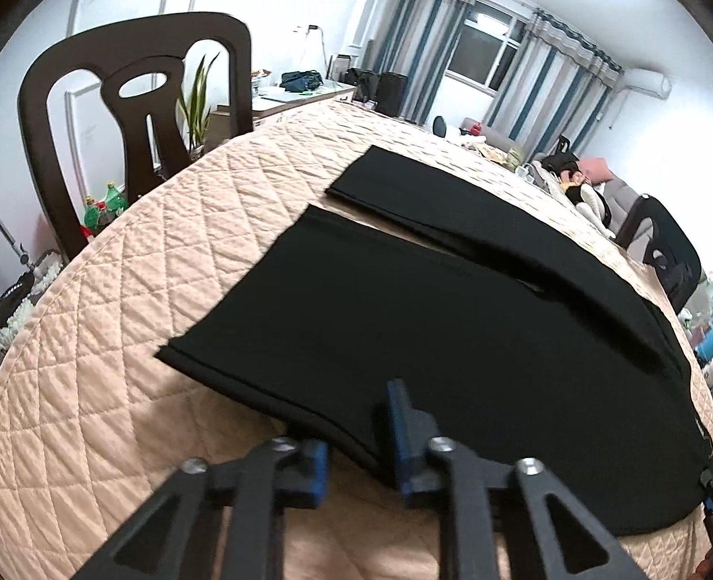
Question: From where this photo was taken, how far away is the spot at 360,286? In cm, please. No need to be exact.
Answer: ~17 centimeters

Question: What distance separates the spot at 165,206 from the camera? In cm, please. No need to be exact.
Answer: ~20 centimeters

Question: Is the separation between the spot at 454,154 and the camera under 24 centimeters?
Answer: no

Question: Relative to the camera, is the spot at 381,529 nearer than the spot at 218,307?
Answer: yes

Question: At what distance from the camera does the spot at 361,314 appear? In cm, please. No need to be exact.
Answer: ~16 centimeters

